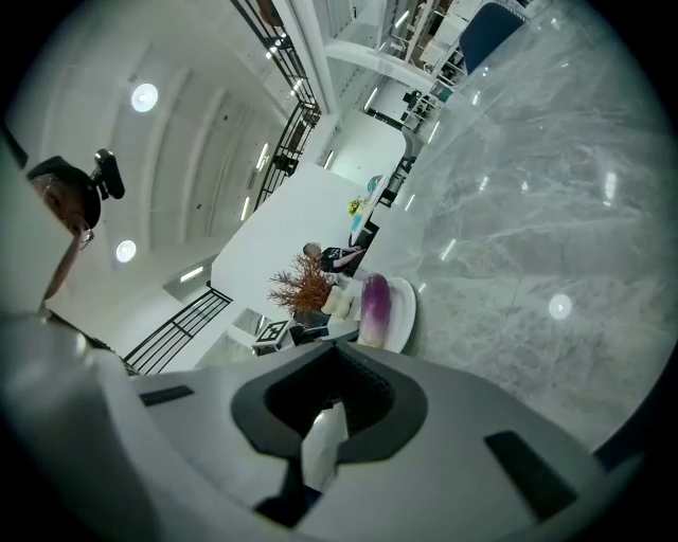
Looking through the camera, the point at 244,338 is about 3662 millimetres away.
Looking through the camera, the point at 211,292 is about 4354 millimetres away.
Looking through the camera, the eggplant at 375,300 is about 265 millimetres away.
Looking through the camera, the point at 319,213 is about 3223 millimetres away.
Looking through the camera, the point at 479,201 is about 166 millimetres away.
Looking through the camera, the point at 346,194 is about 3022 millimetres away.
